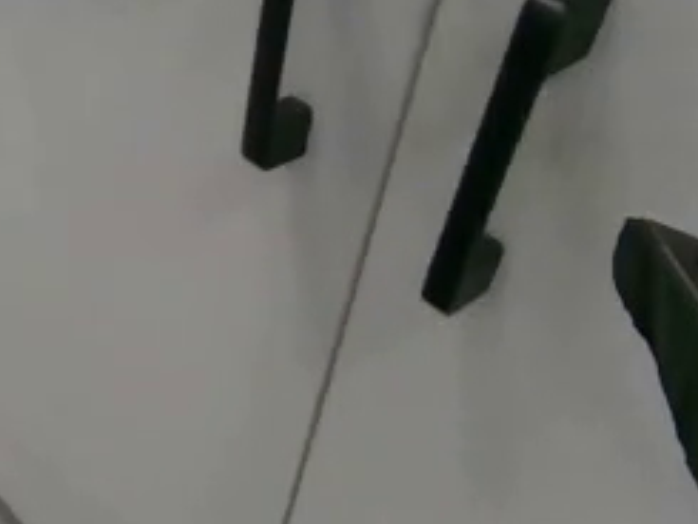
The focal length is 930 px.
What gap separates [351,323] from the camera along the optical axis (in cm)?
34.2

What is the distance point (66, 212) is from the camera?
0.453 meters

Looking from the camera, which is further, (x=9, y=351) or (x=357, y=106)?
(x=9, y=351)

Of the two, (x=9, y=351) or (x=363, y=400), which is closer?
(x=363, y=400)

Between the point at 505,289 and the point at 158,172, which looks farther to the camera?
the point at 158,172

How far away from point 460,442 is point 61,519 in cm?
39.0

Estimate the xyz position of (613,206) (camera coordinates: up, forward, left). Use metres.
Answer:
(0.015, 0.256, -0.067)

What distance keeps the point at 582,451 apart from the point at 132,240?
0.725 ft

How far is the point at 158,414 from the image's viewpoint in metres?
0.464

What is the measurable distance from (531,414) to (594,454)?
22mm

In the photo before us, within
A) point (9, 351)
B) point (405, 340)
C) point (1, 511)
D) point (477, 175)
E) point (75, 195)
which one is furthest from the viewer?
point (1, 511)

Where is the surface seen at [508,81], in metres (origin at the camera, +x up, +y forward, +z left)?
(0.044, 0.235, -0.037)

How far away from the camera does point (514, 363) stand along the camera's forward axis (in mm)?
299

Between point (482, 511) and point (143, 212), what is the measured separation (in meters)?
0.189

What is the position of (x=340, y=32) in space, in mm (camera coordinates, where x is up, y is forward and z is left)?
(72, 295, 4)

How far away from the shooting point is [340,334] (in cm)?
35.0

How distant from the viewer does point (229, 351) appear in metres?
0.402

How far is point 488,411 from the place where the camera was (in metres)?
0.314

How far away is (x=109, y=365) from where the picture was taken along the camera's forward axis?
1.583ft

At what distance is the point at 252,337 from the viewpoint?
386 millimetres

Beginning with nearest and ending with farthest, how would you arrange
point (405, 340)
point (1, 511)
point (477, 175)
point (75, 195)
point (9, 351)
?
1. point (477, 175)
2. point (405, 340)
3. point (75, 195)
4. point (9, 351)
5. point (1, 511)

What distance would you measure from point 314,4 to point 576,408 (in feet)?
0.482

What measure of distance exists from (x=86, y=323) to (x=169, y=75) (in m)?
0.177
